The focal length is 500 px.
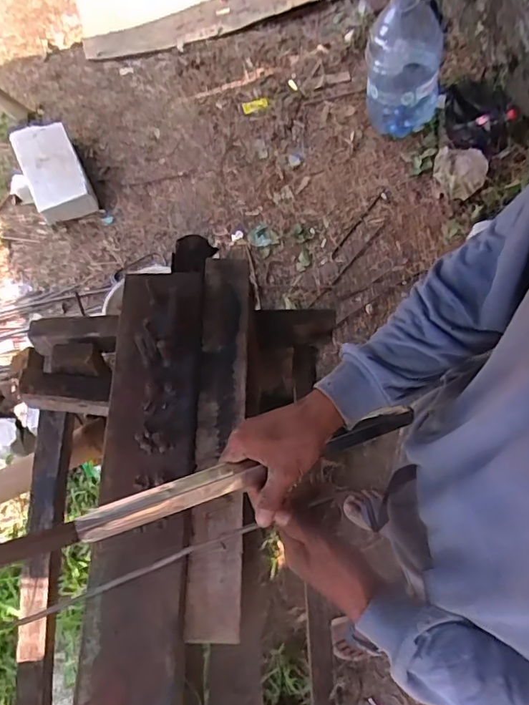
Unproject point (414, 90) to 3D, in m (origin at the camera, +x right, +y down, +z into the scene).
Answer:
(0.480, -0.822, 1.678)

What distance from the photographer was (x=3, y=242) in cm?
184.9

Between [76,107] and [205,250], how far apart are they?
167.1cm

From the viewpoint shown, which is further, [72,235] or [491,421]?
[72,235]

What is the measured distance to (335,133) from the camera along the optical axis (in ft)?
6.28

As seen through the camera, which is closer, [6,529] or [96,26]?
[6,529]

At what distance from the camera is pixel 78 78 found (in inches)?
83.54

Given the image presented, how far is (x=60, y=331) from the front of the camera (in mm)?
722

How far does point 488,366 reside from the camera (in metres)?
0.36

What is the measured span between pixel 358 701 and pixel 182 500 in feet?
3.41

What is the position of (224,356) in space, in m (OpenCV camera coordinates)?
(-0.048, 0.008, 0.622)

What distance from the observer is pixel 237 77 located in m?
2.07

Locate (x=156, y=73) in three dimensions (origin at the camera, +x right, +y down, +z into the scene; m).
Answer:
(-0.432, -1.113, 2.169)

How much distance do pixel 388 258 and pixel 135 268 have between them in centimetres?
85.7

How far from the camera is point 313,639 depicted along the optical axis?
0.71 meters

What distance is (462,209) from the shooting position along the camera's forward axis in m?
1.64

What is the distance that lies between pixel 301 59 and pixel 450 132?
0.70m

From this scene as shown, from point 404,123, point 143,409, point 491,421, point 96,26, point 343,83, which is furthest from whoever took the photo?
point 96,26

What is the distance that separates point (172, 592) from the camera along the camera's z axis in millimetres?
484

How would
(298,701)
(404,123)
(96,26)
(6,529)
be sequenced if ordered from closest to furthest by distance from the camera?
(298,701) → (6,529) → (404,123) → (96,26)

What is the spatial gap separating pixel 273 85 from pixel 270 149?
289 mm

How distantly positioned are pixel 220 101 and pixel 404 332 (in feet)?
6.03

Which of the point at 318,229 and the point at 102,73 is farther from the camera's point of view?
the point at 102,73
